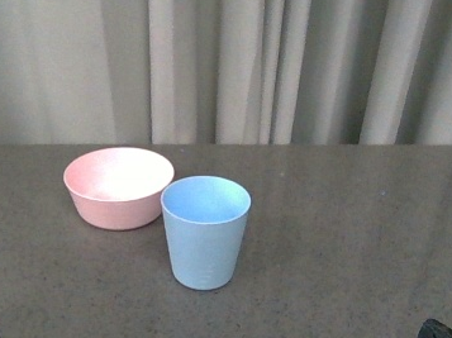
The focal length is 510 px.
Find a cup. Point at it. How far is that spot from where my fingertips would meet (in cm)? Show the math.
Where the fingertips would meet: at (204, 335), depth ≈ 10.0 cm
Cup: at (205, 209), depth ≈ 47.9 cm
Ahead = object depth − fingertip depth = 47.9 − 10.0 = 37.9 cm
Right of the fingertips ≈ 3.1 cm
Down from the fingertips ≈ -3.5 cm
Straight-line distance = √(ahead² + right² + down²) = √(37.9² + 3.1² + (-3.5)²) = 38.2 cm
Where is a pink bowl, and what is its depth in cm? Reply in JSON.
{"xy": [115, 184], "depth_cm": 61.0}
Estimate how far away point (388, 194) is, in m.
0.608
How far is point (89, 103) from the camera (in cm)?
70.2
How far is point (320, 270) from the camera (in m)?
0.487
